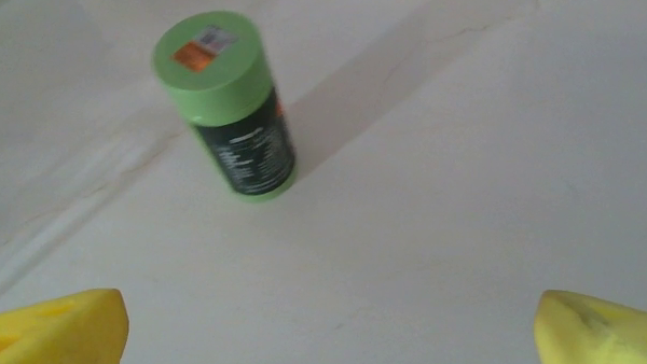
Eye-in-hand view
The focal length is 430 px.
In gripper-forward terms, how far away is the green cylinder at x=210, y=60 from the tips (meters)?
I'd say 0.113 meters.
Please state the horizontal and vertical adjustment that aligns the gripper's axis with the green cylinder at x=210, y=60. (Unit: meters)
It's 0.051 meters left and 0.029 meters up in the gripper's frame.
